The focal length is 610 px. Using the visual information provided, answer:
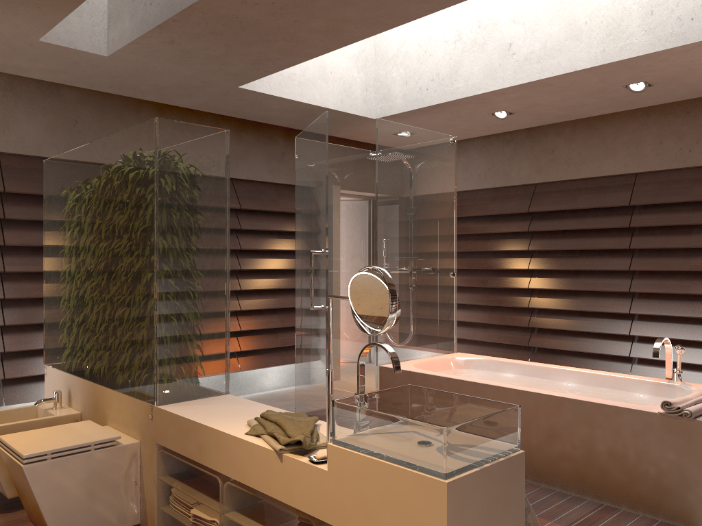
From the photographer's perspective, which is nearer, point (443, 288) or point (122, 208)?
point (122, 208)

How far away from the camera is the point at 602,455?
3042mm

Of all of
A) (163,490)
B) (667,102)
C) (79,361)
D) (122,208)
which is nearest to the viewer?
(163,490)

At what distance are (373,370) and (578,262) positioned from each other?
2.17 metres

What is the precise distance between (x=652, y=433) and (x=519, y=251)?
11.4 feet

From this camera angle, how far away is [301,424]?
2.14 metres

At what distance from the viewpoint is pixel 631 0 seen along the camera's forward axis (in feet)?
12.6

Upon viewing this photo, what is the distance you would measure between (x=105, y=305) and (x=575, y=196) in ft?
14.5

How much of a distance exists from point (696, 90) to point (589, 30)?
3.82ft

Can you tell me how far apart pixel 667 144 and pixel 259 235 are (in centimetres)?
371

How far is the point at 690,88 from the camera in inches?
178

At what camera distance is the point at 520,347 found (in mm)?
6168

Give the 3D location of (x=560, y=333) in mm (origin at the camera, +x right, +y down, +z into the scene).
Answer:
(2015, 683, 5848)

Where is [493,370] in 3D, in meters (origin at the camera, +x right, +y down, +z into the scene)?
(1.04, 0.78, 4.41)

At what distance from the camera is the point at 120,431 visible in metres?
2.78

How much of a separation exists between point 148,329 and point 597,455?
226cm

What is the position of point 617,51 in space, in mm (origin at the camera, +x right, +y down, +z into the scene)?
(1706, -1354, 3893)

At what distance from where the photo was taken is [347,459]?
168cm

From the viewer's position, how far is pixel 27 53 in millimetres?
3748

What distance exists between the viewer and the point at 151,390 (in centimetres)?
255

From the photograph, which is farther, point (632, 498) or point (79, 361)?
point (79, 361)

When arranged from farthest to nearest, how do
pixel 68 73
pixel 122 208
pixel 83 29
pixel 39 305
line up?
pixel 39 305 → pixel 68 73 → pixel 83 29 → pixel 122 208

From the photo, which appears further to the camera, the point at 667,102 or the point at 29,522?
the point at 667,102
